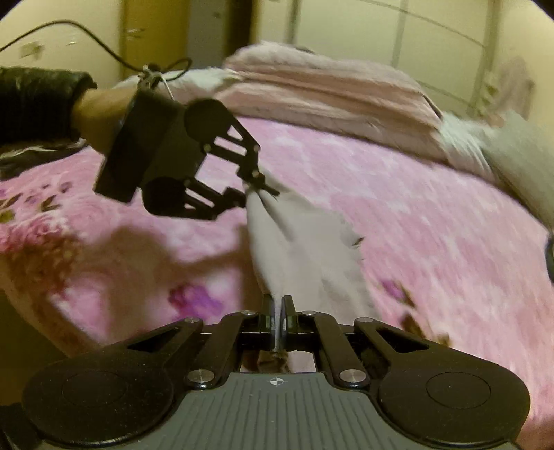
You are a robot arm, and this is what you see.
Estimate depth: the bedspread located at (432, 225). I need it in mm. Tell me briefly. Roughly 359 millimeters.
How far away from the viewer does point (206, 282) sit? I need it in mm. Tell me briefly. Close to 250 millimeters.
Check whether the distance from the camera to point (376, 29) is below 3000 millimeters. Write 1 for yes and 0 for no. 1
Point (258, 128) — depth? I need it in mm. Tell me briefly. About 690 millimeters.
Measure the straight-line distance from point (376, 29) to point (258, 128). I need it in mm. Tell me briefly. Just about 1764 millimeters.
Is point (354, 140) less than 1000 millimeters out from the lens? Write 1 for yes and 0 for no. 1
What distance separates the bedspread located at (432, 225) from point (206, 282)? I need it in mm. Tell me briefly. Estimated: 340 millimeters.
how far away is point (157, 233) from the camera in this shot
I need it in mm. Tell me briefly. It's about 296 millimeters away.
